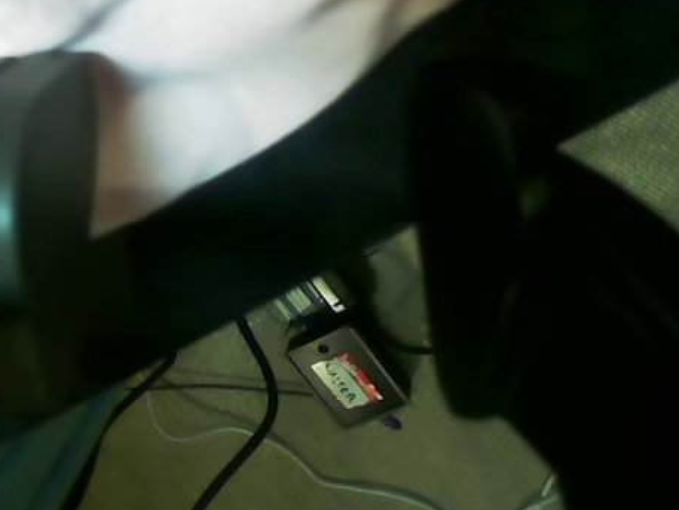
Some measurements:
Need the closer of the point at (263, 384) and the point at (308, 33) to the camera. The point at (308, 33).
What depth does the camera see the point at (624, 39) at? Around 0.110 m.
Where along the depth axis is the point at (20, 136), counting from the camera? Around 0.080 m.
